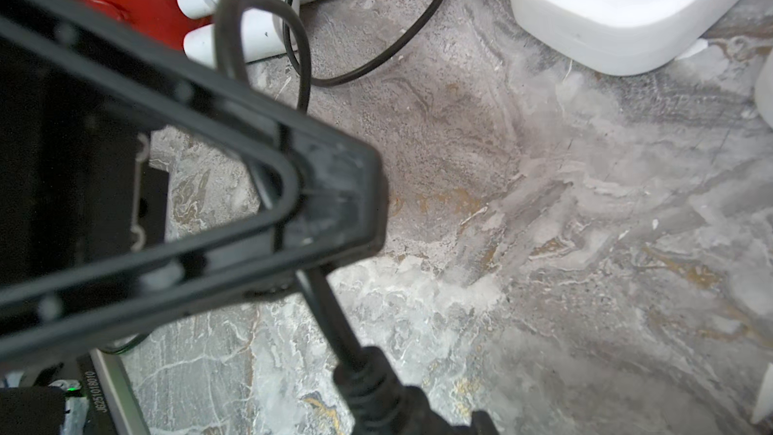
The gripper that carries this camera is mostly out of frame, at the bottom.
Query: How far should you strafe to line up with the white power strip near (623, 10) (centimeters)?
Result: Right: 7.8 centimetres.
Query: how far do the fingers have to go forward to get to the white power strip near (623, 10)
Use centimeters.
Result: 9.6 centimetres.
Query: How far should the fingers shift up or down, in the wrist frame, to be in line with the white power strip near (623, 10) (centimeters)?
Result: Up: 10.7 centimetres.
